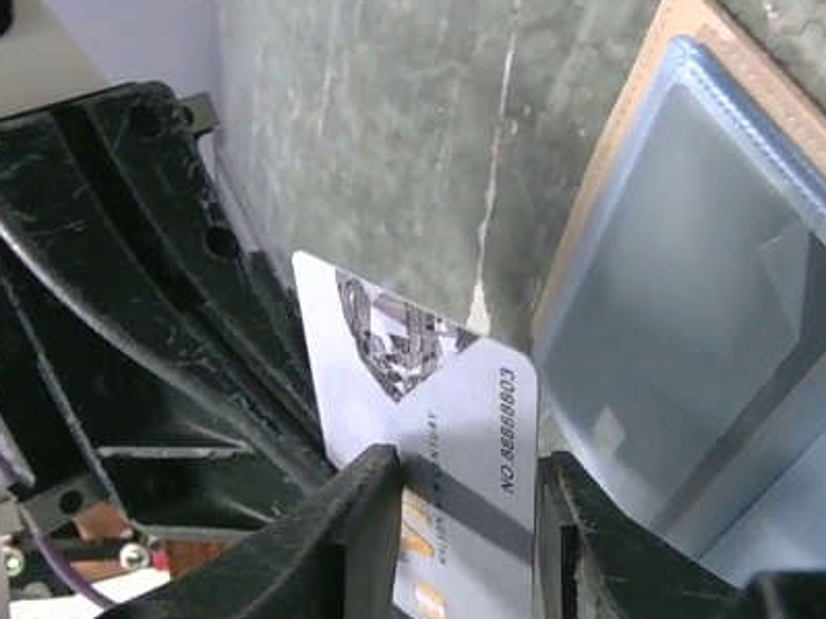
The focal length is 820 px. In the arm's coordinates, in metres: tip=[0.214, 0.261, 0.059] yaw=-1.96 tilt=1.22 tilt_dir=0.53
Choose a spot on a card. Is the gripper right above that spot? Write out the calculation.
Card: at (408, 379)
Spot straight below the gripper: (483, 454)
Error right in the picture ≈ 0.003 m
Error up in the picture ≈ 0.017 m
Picture right, in the arm's axes = (cos(yaw), sin(yaw)) = (cos(-1.96), sin(-1.96)) = (-0.379, -0.925)
Picture up, in the arm's axes = (-sin(yaw), cos(yaw)) = (0.925, -0.379)
Move = error right × picture right + error up × picture up = 0.003 × (-0.379, -0.925) + 0.017 × (0.925, -0.379) = (0.015, -0.009) m
Goal = tip + move = (0.214, 0.261) + (0.015, -0.009) = (0.229, 0.252) m
Length of the move = √(0.015² + (-0.009)²) = 0.017 m
Lined up (within 0.02 m)? 0.017 < 0.02, so yes
